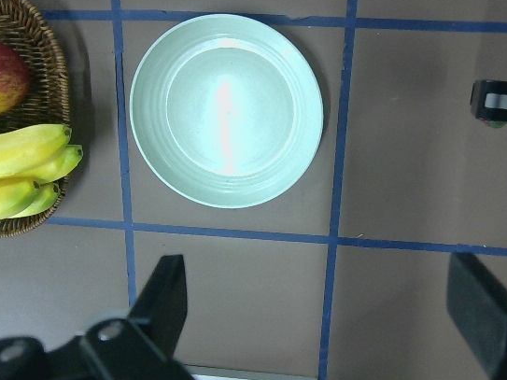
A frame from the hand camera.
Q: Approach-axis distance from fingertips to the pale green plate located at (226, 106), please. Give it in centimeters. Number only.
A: 30.7
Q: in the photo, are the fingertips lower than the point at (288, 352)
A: no
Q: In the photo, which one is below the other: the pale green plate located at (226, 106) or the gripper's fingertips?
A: the gripper's fingertips
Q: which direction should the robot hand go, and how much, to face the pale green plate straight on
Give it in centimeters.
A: left by 7.9, then up by 2.8
